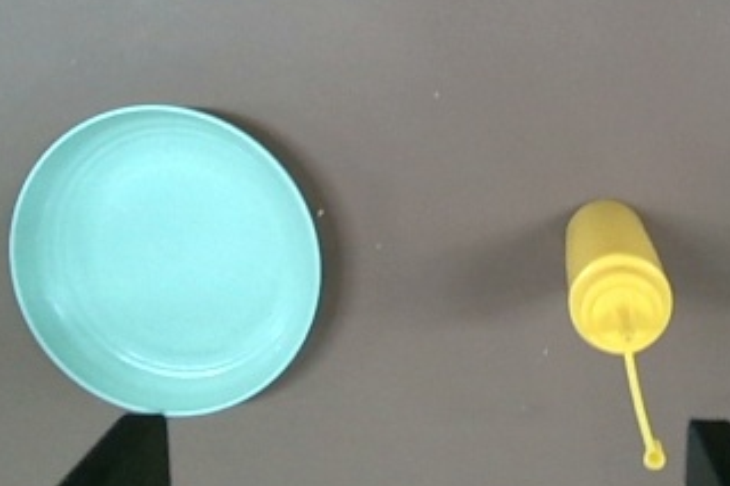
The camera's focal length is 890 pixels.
closest to end effector among the mint green plate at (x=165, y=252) and the yellow squeeze bottle ... The yellow squeeze bottle
